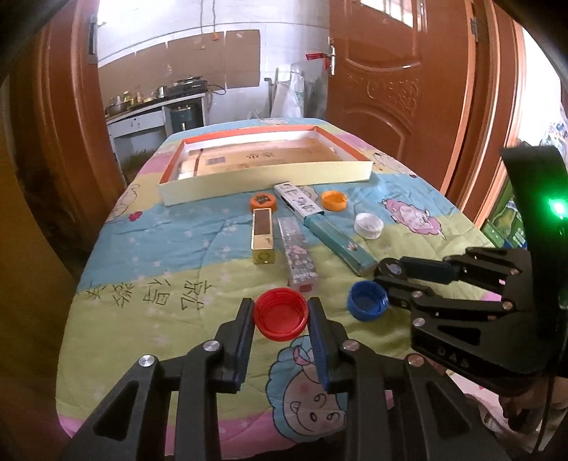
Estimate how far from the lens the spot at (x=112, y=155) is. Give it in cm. 25.9 cm
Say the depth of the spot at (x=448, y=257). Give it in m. 0.138 m
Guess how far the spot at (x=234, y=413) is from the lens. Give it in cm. 9.9 cm
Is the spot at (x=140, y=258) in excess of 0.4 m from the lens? no
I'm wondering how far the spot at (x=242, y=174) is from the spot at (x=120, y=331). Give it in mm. 215 mm
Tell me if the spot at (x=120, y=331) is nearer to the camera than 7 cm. no
